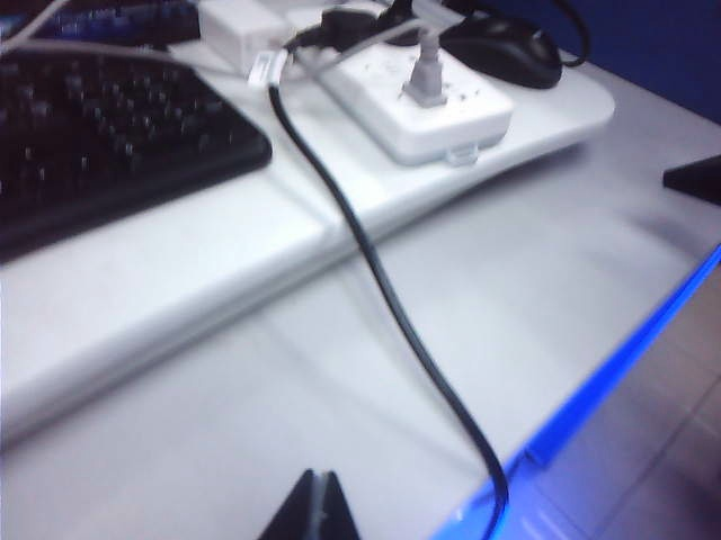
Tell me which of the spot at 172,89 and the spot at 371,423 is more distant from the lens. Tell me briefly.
The more distant is the spot at 172,89.

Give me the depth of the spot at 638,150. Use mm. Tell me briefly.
Estimated at 477 mm.

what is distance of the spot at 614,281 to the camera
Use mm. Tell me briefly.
It's about 345 mm away.

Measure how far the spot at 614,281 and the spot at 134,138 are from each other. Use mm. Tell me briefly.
Around 306 mm, point to point.

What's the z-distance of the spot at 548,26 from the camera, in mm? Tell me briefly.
651 mm.

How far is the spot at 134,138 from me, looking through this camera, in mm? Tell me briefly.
About 265 mm from the camera.

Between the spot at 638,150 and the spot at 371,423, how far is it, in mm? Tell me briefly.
Roughly 385 mm in a straight line.

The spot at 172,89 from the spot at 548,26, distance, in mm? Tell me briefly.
I get 532 mm.

